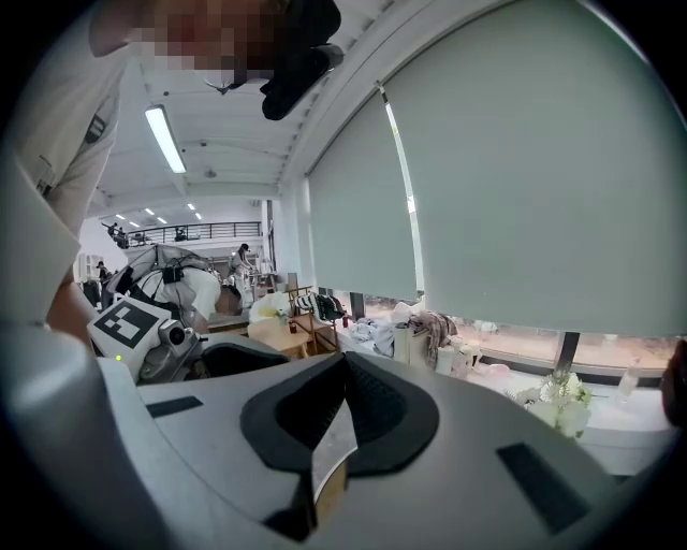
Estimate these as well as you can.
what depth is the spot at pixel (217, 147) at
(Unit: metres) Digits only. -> 1.725
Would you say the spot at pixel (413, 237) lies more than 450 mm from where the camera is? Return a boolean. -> True
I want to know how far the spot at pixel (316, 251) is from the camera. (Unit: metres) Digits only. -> 2.498
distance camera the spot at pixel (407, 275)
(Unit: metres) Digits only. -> 1.108
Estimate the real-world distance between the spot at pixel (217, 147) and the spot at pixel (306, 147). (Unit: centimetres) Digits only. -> 144.4
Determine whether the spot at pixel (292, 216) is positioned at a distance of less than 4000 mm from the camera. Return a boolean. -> True
